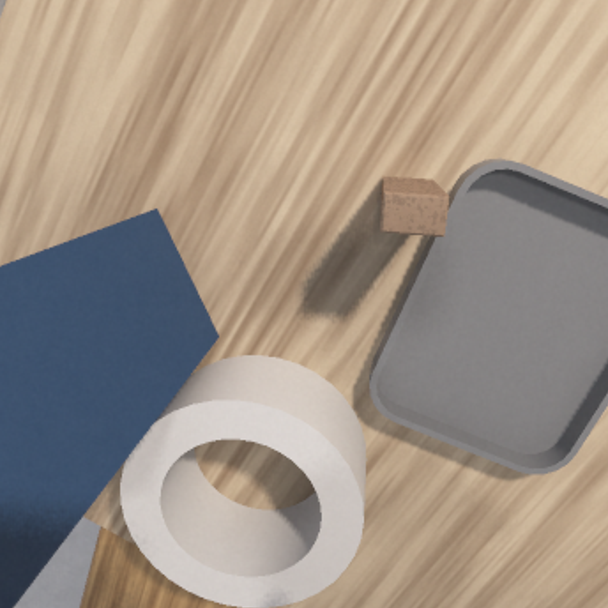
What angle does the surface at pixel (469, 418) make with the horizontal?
0°
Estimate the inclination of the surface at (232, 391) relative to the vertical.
1°
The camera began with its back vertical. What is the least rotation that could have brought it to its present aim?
70°
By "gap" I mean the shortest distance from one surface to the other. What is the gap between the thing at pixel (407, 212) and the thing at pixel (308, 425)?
9.0 centimetres
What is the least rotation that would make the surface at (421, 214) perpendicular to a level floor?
90°
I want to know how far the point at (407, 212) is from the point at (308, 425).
10.2 centimetres
